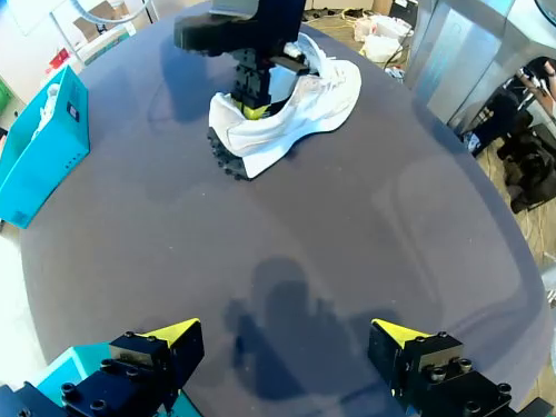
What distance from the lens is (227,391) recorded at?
22.5 cm

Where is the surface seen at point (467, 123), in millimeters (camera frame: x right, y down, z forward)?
(704, -348, 633)

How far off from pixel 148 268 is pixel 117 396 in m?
0.294

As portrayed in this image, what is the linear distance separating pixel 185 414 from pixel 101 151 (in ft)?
1.610

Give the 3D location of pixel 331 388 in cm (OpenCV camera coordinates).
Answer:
(6.6, 22.1, 22.2)

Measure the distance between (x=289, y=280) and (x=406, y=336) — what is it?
0.207 meters

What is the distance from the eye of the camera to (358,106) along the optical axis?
0.383 metres

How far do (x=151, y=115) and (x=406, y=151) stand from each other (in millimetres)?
481

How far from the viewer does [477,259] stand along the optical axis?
0.271 meters

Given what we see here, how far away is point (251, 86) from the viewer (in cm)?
23.1

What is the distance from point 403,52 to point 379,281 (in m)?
2.196

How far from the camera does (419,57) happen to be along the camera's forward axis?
21.96 inches

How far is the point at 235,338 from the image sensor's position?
253 millimetres

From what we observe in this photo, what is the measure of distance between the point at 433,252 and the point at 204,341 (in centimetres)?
33.7

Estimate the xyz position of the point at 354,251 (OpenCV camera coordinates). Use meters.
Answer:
(0.098, 0.055, 0.288)

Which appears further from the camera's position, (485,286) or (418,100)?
(418,100)

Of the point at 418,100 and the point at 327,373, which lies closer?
the point at 327,373

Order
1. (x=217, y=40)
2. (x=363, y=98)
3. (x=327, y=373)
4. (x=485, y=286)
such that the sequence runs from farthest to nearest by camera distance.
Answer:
1. (x=363, y=98)
2. (x=485, y=286)
3. (x=327, y=373)
4. (x=217, y=40)

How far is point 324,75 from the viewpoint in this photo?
0.279 m

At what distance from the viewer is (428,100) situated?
2.031ft

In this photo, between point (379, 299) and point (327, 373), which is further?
point (379, 299)

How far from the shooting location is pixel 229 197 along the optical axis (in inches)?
12.73

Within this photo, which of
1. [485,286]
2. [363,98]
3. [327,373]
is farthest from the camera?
[363,98]
